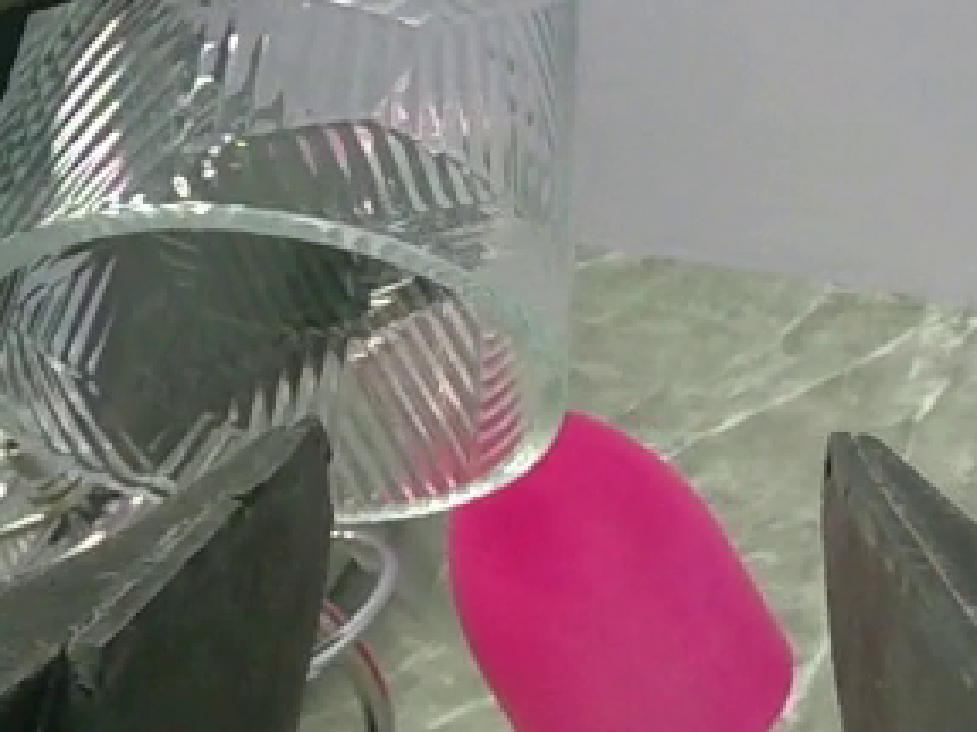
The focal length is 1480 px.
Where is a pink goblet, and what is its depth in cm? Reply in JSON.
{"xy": [624, 611], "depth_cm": 38.7}
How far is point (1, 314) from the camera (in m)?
0.16
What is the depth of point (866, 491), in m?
0.12
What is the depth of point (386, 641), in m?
0.75
